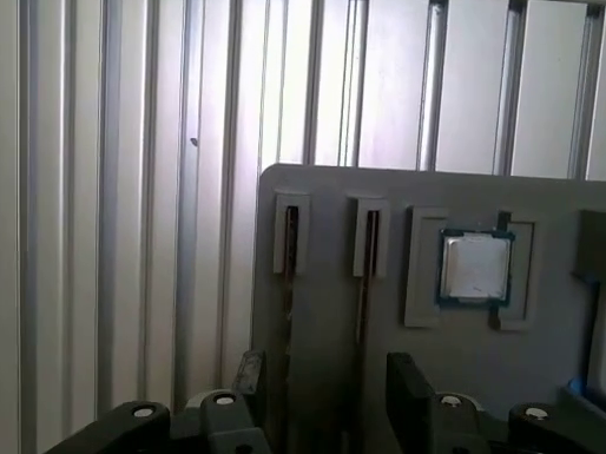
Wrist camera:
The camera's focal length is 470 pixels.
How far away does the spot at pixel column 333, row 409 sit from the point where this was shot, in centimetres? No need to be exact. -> 23
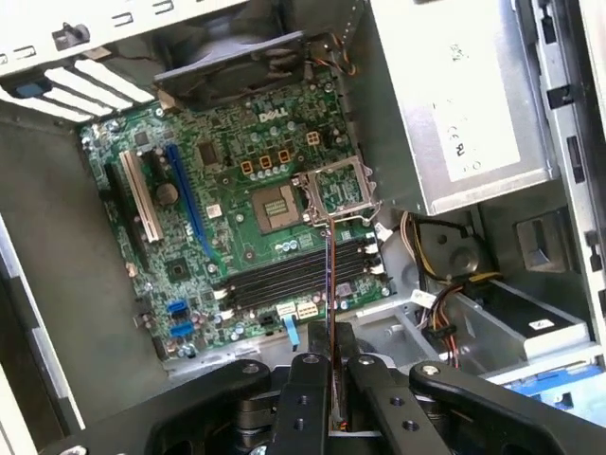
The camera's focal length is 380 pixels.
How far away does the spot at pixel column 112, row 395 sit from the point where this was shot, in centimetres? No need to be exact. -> 30
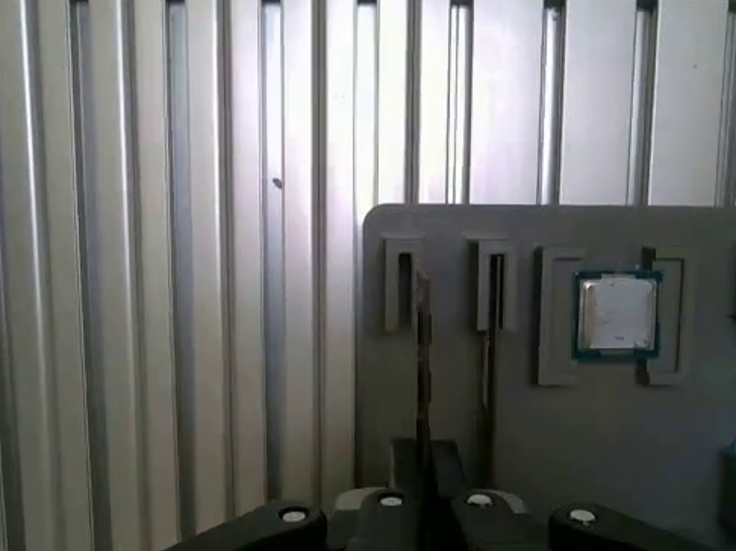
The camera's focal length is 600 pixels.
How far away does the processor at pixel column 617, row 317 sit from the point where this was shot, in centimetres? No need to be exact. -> 24
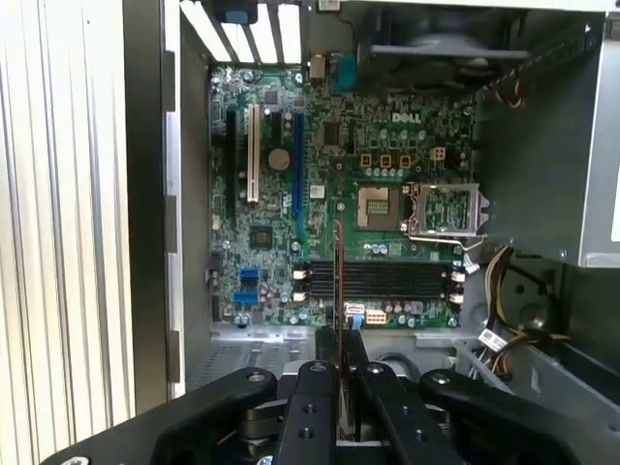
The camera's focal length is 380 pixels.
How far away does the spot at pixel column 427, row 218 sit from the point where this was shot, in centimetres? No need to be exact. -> 37
